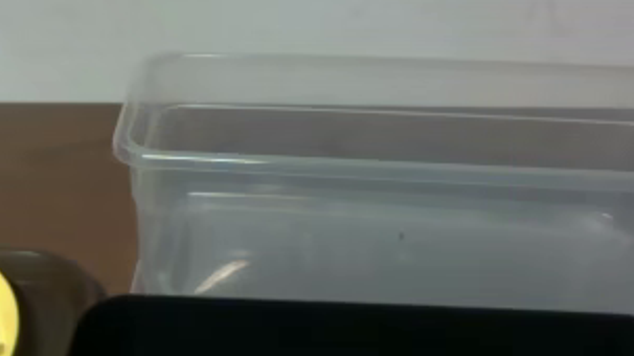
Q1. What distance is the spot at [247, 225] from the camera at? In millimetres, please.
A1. Estimated at 328 mm.

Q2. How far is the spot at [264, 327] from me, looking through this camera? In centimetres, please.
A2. That's 31.2 cm.

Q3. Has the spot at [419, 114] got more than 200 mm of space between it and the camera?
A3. Yes

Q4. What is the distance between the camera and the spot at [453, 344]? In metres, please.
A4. Estimated at 0.325 m.

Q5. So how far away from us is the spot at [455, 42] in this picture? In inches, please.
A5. 24.4 in from the camera.

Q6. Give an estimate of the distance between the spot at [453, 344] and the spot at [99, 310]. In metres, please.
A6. Approximately 0.161 m.

